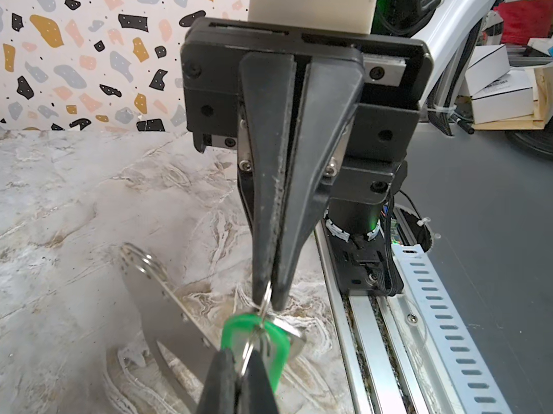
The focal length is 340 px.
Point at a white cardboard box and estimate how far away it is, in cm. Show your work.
Location: (502, 100)
Endpoints: (499, 78), (506, 118)
Size in the image = √((506 - 499)² + (118 - 78)²) = 41 px
Actual size ≈ 7.3 cm
Depth = focal length · actual size / size in the image = 340 · 7.3 / 41 = 60.5 cm
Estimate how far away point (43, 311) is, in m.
0.359
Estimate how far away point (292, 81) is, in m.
0.127
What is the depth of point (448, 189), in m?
0.533
